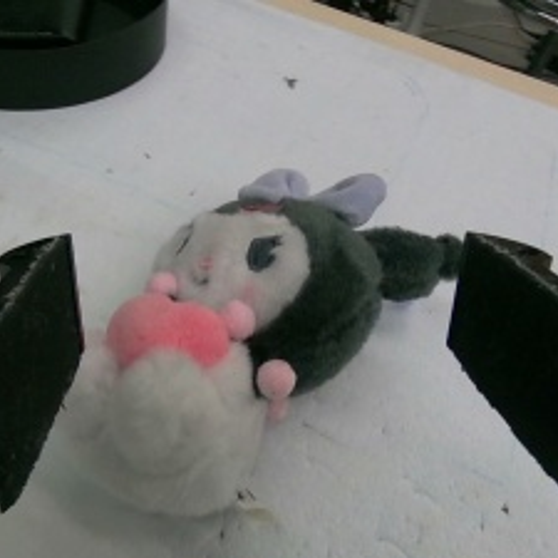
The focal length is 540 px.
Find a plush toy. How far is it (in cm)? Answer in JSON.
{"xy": [246, 326], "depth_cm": 13.6}
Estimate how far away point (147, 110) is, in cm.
26.7
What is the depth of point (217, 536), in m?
0.148
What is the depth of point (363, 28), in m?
0.359
